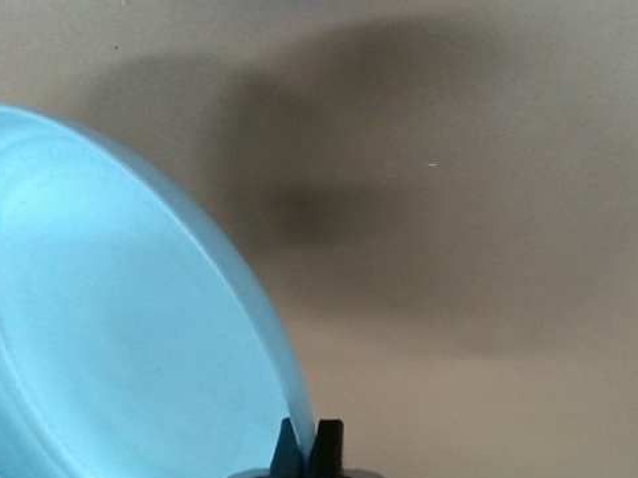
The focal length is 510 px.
depth from camera for the point at (35, 135)
Give it in millimetres. Tell me briefly.
=> The point at (35, 135) sits 155 millimetres from the camera.
Relative to the camera, is the point at (430, 374) nearer than the point at (495, 188)? Return a boolean.
=> False
Out of the point at (250, 347) and the point at (3, 325), which one is the farther away? Answer in a sentence.
=> Depth comparison of the point at (250, 347) and the point at (3, 325): the farther is the point at (3, 325).
Pick the nearer of the point at (242, 5) and the point at (506, 473). Answer in a sentence.
=> Of the point at (242, 5) and the point at (506, 473), the camera is closer to the point at (242, 5).
I need the actual distance from the point at (3, 325) to the point at (242, 5), not the on-screen one. Give it in millimetres. Answer in a sentence.
=> A straight line from the point at (3, 325) to the point at (242, 5) would be 173 millimetres long.
